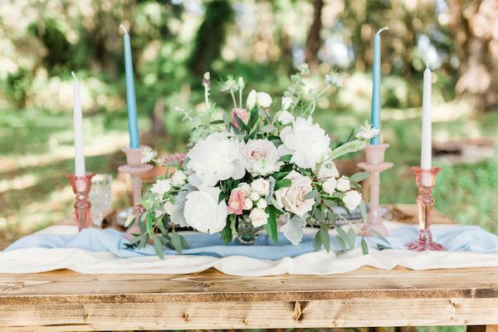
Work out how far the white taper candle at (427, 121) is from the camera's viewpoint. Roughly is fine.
190 cm

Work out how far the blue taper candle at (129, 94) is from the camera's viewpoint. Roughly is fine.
194 cm

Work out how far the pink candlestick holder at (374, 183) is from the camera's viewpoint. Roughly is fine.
197 cm

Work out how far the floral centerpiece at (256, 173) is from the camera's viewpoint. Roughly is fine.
175 cm

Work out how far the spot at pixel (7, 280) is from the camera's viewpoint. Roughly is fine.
178 cm

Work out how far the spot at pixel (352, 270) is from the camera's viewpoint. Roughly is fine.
179 cm

